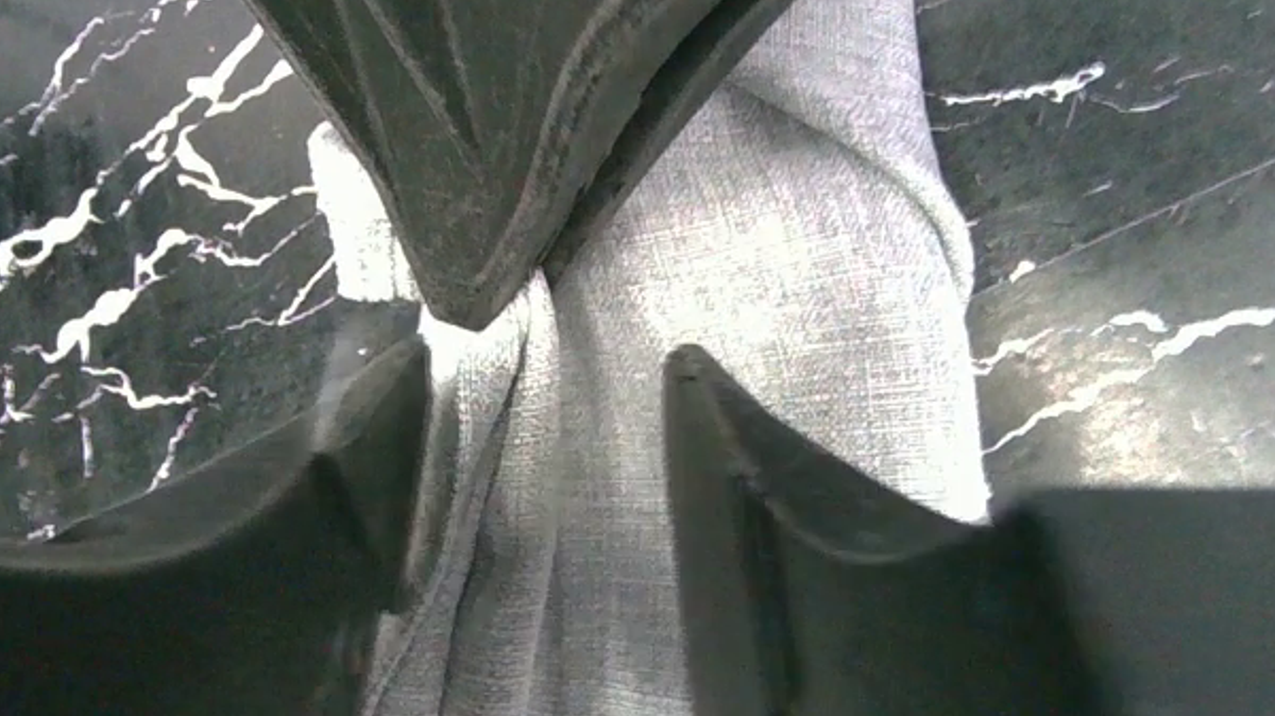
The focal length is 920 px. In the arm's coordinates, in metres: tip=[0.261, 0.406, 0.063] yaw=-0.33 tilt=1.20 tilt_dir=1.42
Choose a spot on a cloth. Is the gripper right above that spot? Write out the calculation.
Cloth: pixel (783, 256)
Where the gripper would land: (591, 380)
Error right in the image ≈ 0.037 m
Error up in the image ≈ 0.019 m
Image right, in the arm's axes = (cos(yaw), sin(yaw)) = (cos(-0.33), sin(-0.33)) = (0.946, -0.324)
Image up, in the arm's axes = (-sin(yaw), cos(yaw)) = (0.324, 0.946)
Move = error right × image right + error up × image up = 0.037 × (0.946, -0.324) + 0.019 × (0.324, 0.946) = (0.041, 0.006) m
New position = tip + move = (0.261, 0.406) + (0.041, 0.006) = (0.302, 0.412) m
Length of the move = √(0.041² + 0.006²) = 0.041 m
Lined up (within 0.02 m)? 0.041 ≥ 0.02, so no
